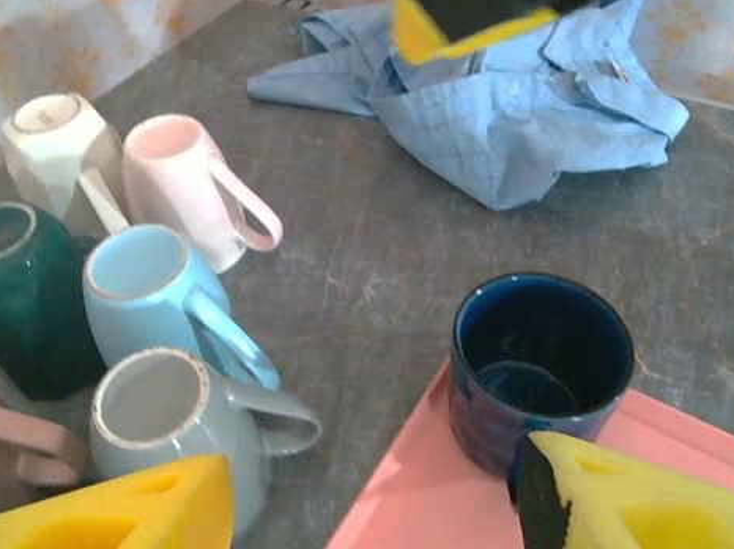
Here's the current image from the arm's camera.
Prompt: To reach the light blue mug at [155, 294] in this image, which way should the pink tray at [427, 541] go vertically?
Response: Up

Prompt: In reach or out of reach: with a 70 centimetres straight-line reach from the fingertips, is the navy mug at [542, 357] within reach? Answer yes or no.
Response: Yes

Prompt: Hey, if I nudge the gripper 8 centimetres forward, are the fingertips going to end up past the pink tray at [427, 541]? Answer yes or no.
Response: No

